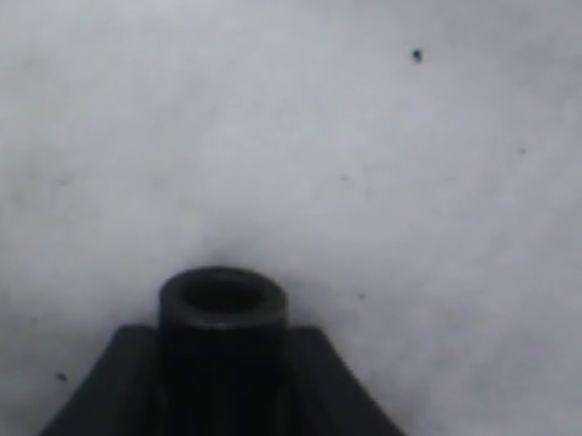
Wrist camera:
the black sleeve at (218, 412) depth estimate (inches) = 4.1
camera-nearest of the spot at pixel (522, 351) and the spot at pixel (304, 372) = spot at pixel (304, 372)
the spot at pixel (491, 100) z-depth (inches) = 4.4
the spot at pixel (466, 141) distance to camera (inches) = 4.5
